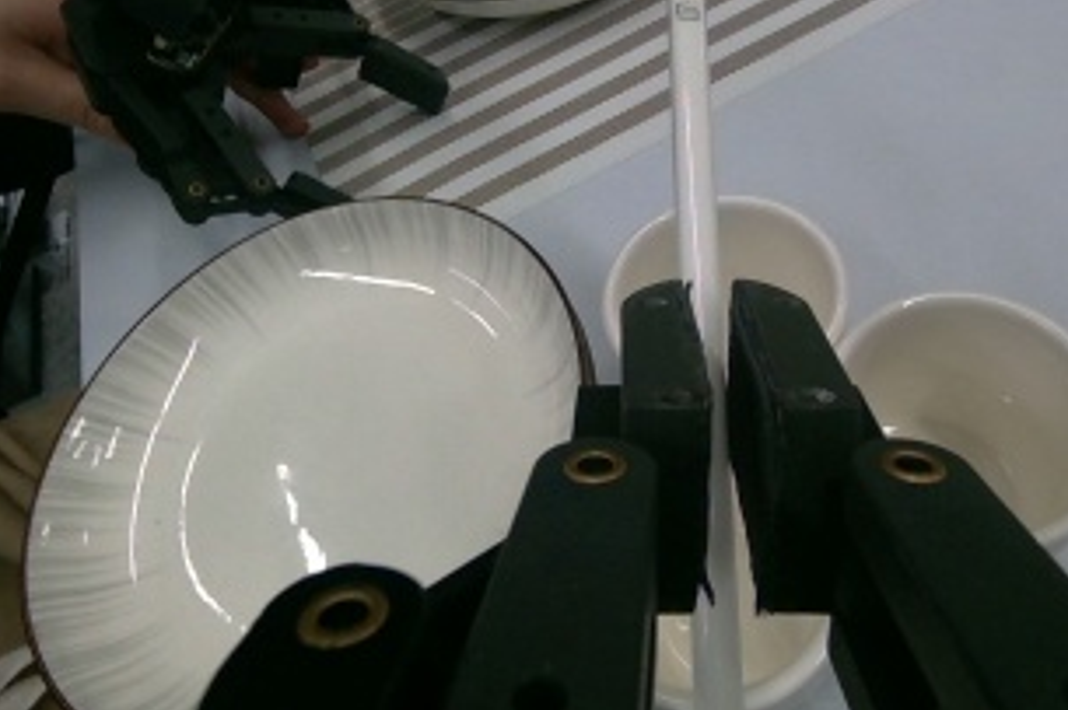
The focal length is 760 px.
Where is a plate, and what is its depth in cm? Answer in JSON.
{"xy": [320, 414], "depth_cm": 27.1}
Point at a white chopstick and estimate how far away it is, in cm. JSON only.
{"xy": [716, 624], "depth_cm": 8.7}
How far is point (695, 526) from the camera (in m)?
0.079
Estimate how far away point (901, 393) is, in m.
0.213
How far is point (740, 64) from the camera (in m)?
0.339
